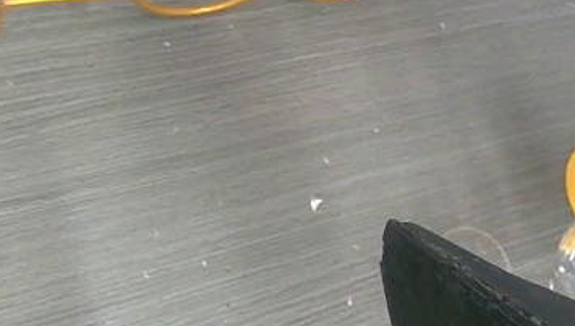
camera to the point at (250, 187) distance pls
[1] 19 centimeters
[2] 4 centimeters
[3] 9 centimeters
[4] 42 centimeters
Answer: 4
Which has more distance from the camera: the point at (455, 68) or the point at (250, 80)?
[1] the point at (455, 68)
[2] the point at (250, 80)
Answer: 1
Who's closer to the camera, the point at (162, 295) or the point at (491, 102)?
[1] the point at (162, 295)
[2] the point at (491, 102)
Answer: 1
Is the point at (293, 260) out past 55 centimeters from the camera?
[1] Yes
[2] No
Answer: 2
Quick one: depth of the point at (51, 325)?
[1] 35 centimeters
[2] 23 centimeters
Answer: 1
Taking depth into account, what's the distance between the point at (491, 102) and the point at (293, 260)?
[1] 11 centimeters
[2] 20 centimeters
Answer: 2
